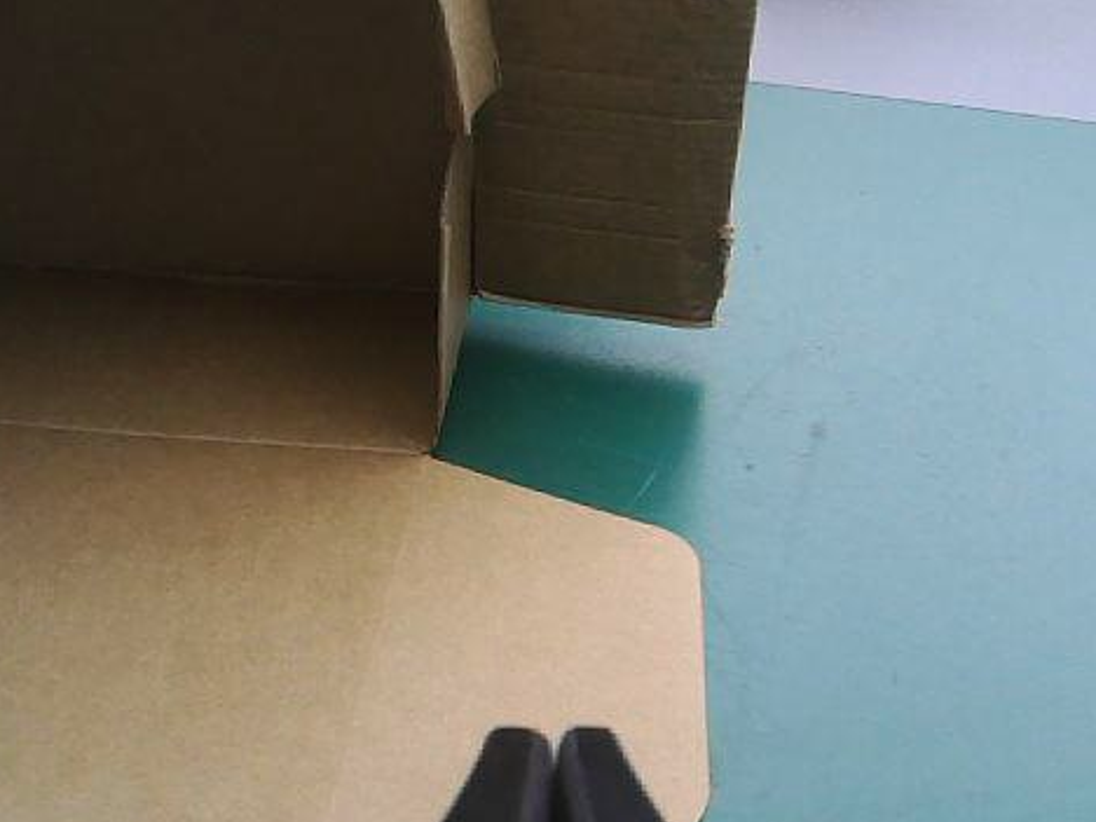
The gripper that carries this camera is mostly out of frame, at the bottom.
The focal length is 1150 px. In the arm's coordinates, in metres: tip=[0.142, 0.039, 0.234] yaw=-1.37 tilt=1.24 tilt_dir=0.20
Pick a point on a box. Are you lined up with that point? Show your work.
Box: pixel (162, 640)
Where the gripper would land if lowered vertically: below the picture
Error right in the picture ≈ -0.110 m
Error up in the picture ≈ 0.161 m
Picture right, in the arm's axes = (cos(yaw), sin(yaw)) = (cos(-1.37), sin(-1.37)) = (0.199, -0.980)
Picture up, in the arm's axes = (-sin(yaw), cos(yaw)) = (0.980, 0.199)
Move = error right · picture right + error up · picture up = -0.110 · (0.199, -0.980) + 0.161 · (0.980, 0.199) = (0.136, 0.140) m
Goal = tip + move = (0.142, 0.039) + (0.136, 0.140) = (0.278, 0.179) m
Length of the move = √(0.136² + 0.140²) = 0.195 m
Lined up (within 0.02 m)? 0.195 ≥ 0.02, so no
